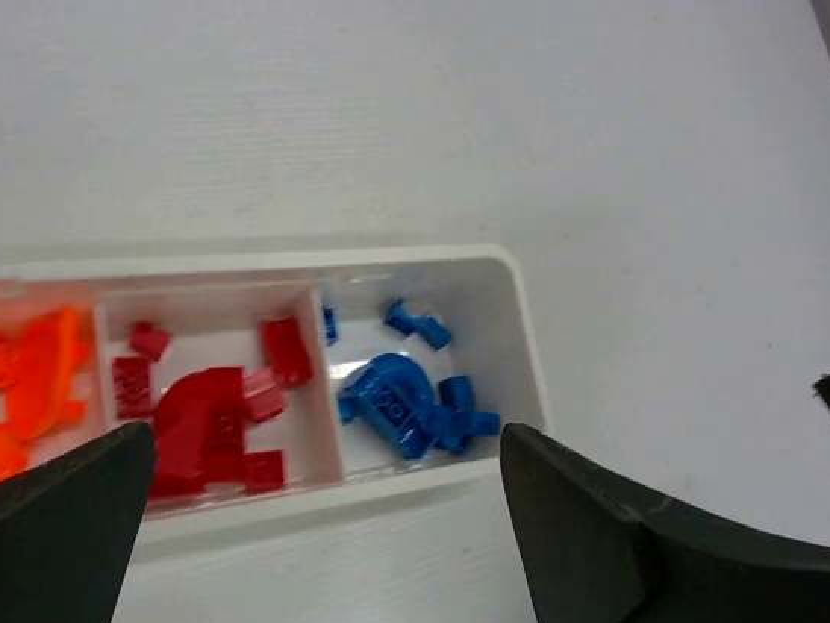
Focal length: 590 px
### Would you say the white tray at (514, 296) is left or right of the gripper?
right

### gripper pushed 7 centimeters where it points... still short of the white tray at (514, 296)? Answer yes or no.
Yes

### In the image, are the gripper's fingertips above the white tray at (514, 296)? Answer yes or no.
No

